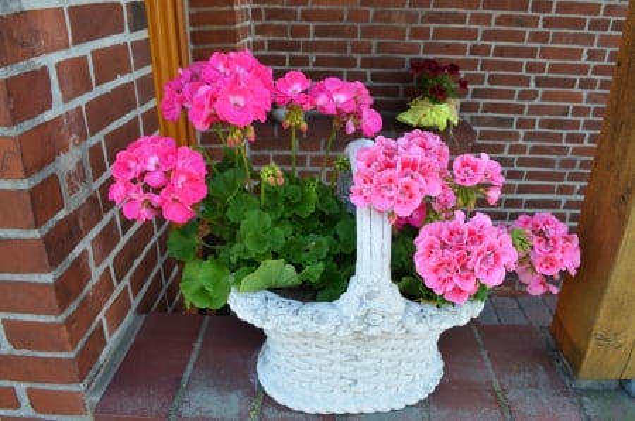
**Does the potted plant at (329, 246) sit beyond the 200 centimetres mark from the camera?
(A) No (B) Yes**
A

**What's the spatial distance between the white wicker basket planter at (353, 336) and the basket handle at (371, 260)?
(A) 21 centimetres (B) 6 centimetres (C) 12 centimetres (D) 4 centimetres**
C

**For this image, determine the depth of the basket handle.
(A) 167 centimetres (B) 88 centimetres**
B

